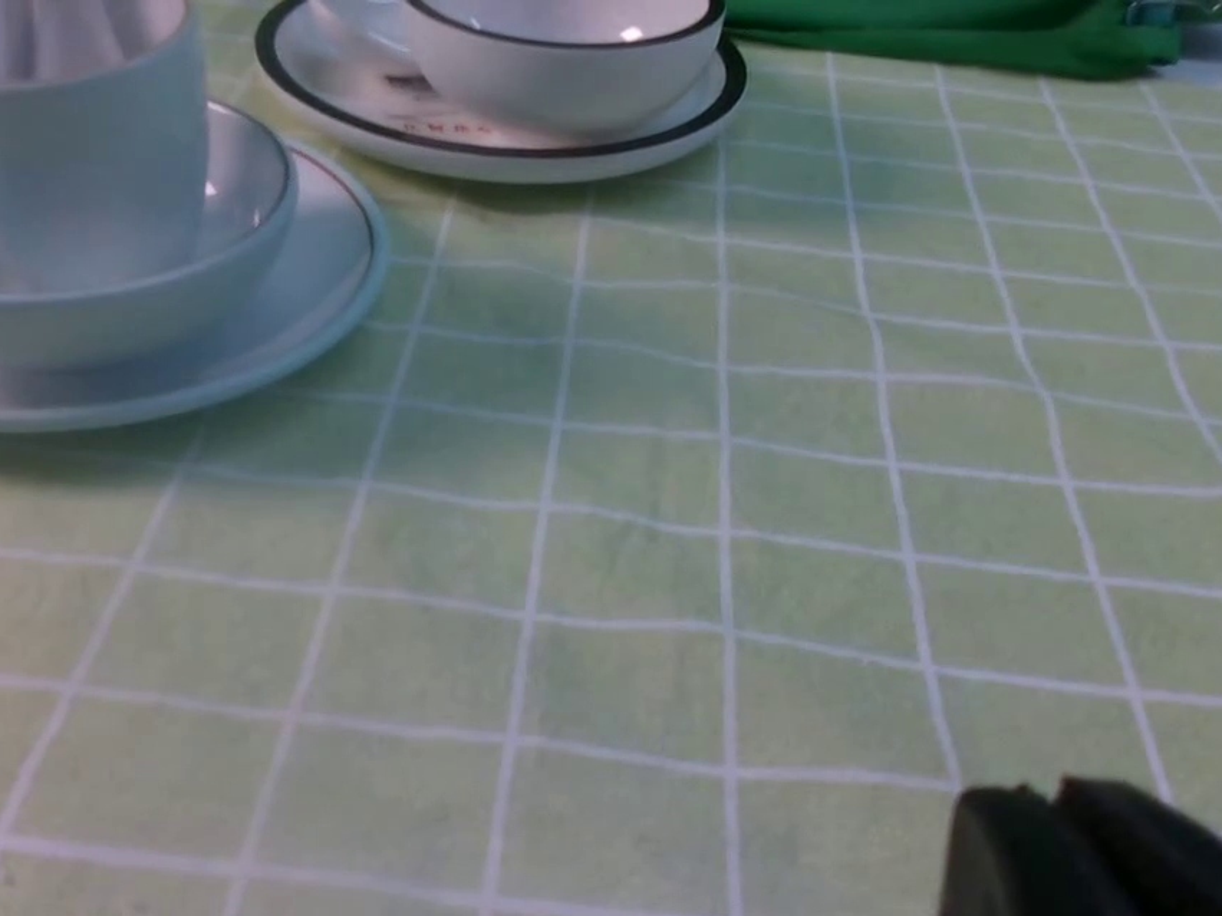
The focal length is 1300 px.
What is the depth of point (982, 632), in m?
0.318
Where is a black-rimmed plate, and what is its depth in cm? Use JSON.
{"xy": [549, 158], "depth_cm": 44.7}
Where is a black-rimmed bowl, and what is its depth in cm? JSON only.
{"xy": [562, 58], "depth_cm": 41.9}
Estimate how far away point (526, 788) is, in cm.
27.2
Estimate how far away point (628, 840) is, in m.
0.264
